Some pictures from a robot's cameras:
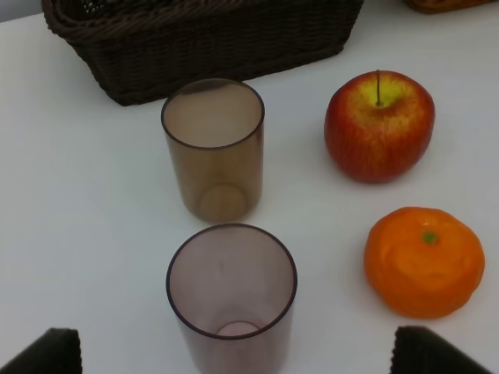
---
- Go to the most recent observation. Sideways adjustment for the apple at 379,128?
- Right 11.7 cm
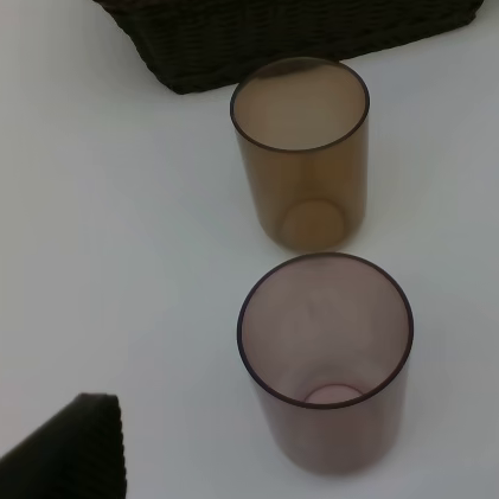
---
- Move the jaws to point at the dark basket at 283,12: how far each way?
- Left 1.9 cm, up 2.9 cm
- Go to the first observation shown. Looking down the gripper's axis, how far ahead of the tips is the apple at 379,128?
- 29.5 cm
